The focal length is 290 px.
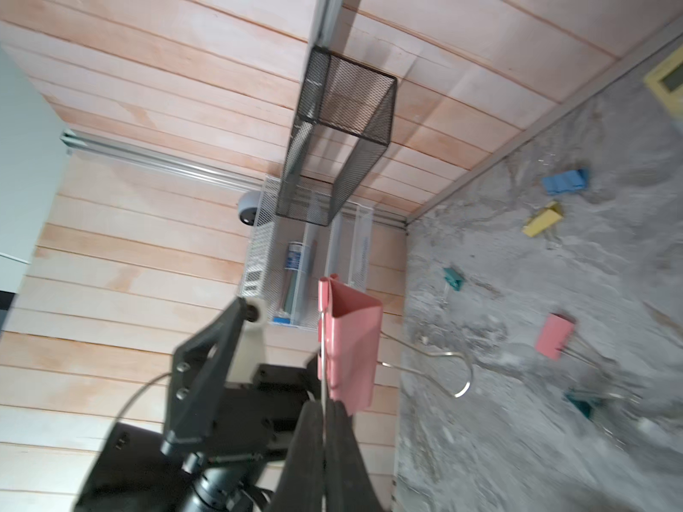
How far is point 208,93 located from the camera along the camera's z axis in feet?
1.66

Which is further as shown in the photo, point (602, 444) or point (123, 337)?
point (123, 337)

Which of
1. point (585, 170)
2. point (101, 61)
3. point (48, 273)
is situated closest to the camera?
point (585, 170)

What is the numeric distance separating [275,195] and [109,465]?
0.54 m

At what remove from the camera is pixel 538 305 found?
1.407 feet

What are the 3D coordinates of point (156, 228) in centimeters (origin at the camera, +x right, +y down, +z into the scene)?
(-47.0, -6.6, 70.0)

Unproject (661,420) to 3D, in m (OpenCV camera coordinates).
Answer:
(0.300, 0.145, 0.291)

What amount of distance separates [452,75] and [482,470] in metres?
0.59

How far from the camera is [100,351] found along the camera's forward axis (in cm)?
61.9

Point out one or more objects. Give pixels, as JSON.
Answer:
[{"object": "pink binder clip", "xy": [349, 350]}]

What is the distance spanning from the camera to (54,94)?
55.0cm

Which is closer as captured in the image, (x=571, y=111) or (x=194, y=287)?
(x=571, y=111)

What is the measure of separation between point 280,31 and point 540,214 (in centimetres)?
44.9

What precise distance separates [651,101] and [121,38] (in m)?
0.71

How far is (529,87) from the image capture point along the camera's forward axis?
46.6 cm

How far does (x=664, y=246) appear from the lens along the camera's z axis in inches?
12.09

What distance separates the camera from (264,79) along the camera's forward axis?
1.535ft

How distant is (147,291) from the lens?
667 mm
